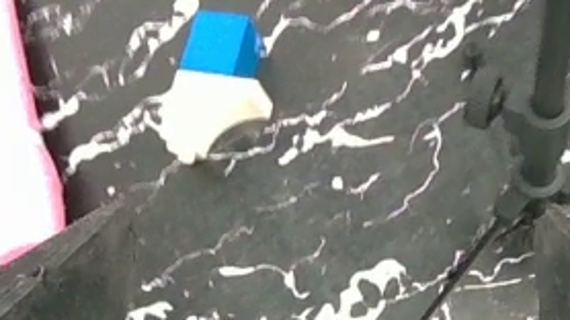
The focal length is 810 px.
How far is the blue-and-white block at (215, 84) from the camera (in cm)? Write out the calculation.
True size ≈ 7.2 cm
Endpoints: (215, 13), (215, 140)
Apparent size = 140 − 13 = 127 px
Distance = focal length × true size ÷ apparent size = 810 × 7.2 ÷ 127 = 45.9 cm
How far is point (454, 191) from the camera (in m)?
0.43
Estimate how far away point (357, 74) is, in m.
0.46
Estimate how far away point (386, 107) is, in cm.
45.2
